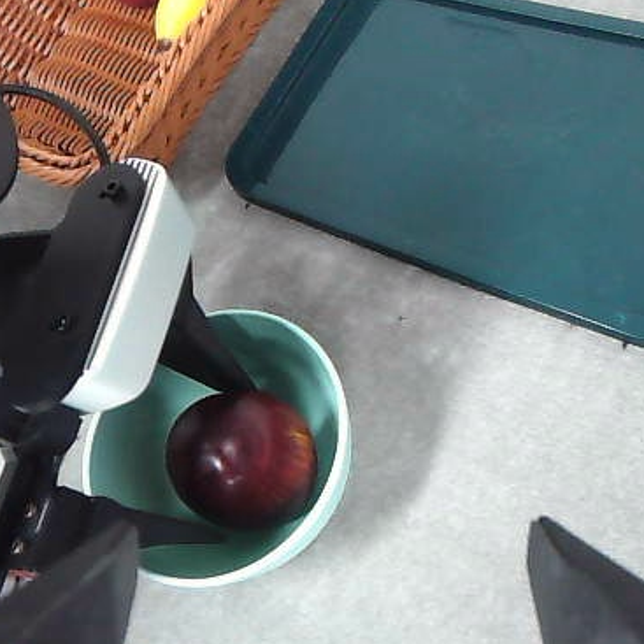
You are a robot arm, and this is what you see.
Which side of the image would the dark maroon plum move toward on its way to the dark tray at pixel (572, 164), the left or the right?
A: right
B: left
A: right
OK, so which way does the teal bowl at pixel (279, 357) need to be slid to line up with the gripper, left or right in this view?
A: right
B: left
A: right
The dark tray at pixel (572, 164) won't move. To reach it, does the dark maroon plum go up or down in the image?
A: up
B: down
A: up
Does the teal bowl at pixel (279, 357) need to move down or up in the image so that it reaches the dark tray at pixel (572, 164)?
A: down
B: up
B: up
